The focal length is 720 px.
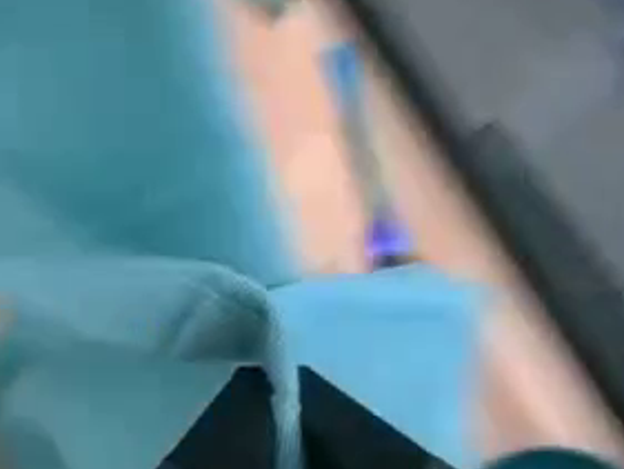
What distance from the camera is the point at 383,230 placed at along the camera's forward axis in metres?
0.463

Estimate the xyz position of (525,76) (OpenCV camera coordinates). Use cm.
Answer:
(58.8, -44.4, 217.4)

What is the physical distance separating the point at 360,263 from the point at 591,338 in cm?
15.7

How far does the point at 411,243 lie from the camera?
1.540 ft

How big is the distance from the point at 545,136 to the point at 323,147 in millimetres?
1718

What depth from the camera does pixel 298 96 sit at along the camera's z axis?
1.601 feet

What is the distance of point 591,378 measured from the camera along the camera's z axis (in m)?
0.471

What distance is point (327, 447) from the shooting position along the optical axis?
0.251 feet

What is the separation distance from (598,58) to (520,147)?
610 mm

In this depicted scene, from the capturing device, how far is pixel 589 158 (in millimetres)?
2109

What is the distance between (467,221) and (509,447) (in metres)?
0.152

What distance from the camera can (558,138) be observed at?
209.3 centimetres

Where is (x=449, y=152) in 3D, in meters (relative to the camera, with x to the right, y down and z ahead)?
(0.090, -0.055, 0.508)

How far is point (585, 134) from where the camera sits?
2.160 metres

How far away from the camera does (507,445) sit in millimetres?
424

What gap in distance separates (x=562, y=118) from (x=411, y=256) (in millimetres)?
1827

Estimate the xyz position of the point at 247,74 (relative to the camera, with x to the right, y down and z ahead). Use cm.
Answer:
(-4.4, -10.5, 47.7)

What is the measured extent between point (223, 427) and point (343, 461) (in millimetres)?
15
